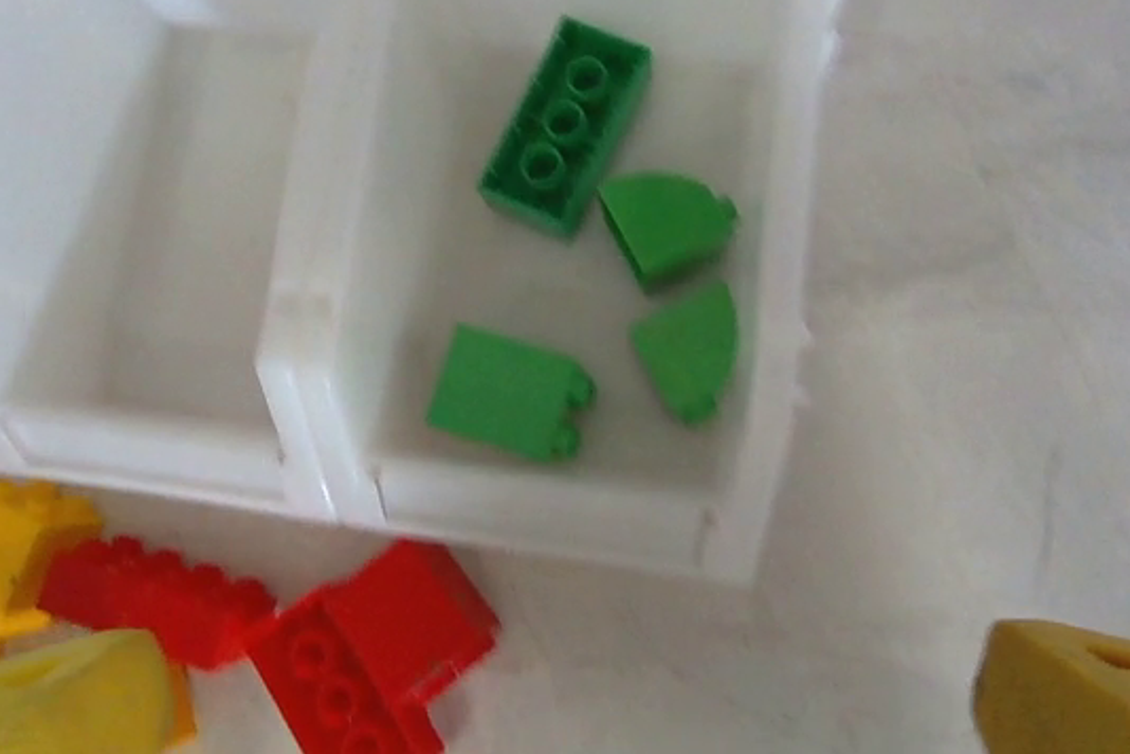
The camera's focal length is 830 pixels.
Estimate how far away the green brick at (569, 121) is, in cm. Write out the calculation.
Real span ≈ 6.6 cm
Endpoints: (522, 219), (612, 34)
Apparent span = √((612 - 522)² + (219 - 34)²) = 206 px
Depth = focal length × real span / apparent span = 830 × 6.6 / 206 = 26.6 cm
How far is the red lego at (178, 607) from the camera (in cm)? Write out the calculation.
Real span ≈ 6.8 cm
Endpoints: (52, 564), (250, 632)
Apparent span = √((250 - 52)² + (632 - 564)²) = 209 px
Depth = focal length × real span / apparent span = 830 × 6.8 / 209 = 27.0 cm
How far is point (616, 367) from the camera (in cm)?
26.9
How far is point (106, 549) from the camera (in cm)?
26.5
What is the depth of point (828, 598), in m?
0.254
